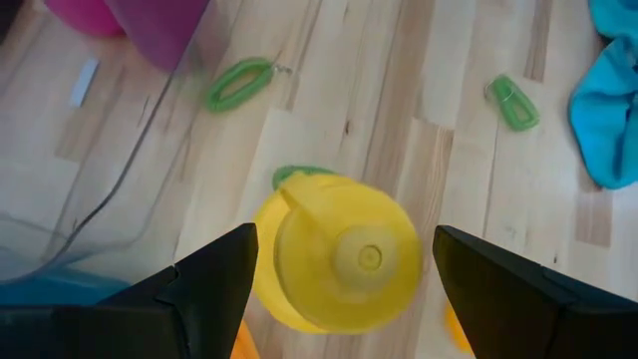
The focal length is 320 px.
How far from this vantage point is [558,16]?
0.352 metres

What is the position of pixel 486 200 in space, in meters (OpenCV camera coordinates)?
(0.157, 0.018, 0.305)

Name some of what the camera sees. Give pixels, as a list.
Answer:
- green ring [239, 82]

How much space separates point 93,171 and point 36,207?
4.8 centimetres

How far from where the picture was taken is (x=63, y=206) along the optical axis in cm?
25.1

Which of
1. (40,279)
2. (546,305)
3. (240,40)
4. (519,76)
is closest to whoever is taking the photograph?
(546,305)

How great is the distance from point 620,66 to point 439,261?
38.0cm

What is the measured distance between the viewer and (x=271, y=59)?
0.298 metres

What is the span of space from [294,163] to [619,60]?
13.82 inches

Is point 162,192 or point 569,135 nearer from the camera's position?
point 162,192

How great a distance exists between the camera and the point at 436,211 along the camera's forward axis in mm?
296

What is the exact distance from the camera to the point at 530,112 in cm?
31.9

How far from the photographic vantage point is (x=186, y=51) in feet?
0.853

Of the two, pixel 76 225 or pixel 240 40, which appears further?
pixel 240 40

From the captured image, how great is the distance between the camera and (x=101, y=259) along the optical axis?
0.818 ft

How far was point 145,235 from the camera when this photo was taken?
0.257 metres

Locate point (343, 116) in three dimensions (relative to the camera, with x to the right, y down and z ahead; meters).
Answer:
(0.021, -0.061, 0.298)

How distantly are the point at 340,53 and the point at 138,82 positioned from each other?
0.183 m
